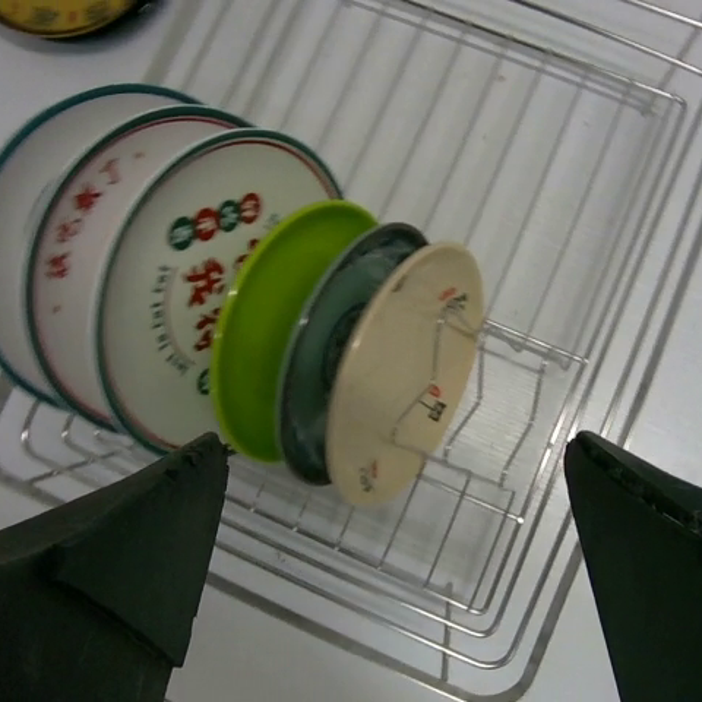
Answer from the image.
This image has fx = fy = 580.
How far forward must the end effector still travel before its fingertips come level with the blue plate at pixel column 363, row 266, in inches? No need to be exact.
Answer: I'd say 5 inches.
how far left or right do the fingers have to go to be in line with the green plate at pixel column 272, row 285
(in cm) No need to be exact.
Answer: My estimate is 5 centimeters left.
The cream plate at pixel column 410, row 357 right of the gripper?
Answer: Yes
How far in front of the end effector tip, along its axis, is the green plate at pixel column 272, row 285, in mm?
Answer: Estimated 124 millimeters.
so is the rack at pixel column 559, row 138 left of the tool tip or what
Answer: No
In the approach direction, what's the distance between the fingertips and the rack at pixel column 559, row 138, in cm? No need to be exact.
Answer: Around 30 centimeters forward.
